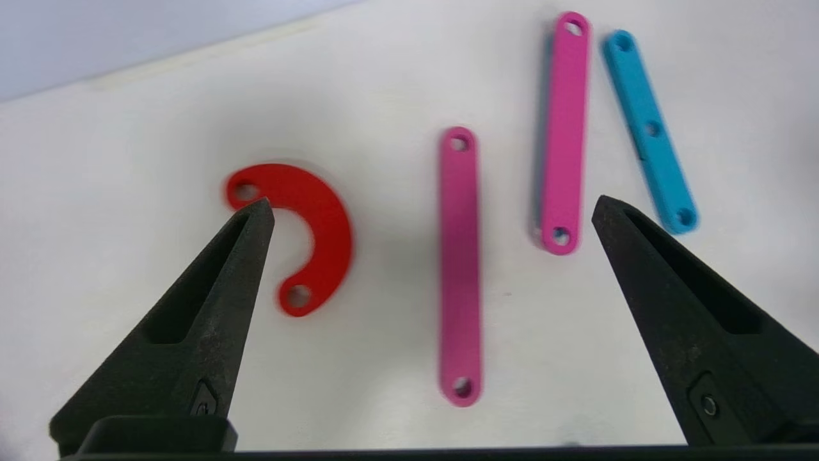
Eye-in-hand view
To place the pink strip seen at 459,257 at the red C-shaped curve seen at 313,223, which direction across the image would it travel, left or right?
left
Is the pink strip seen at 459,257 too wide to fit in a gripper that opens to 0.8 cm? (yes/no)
yes
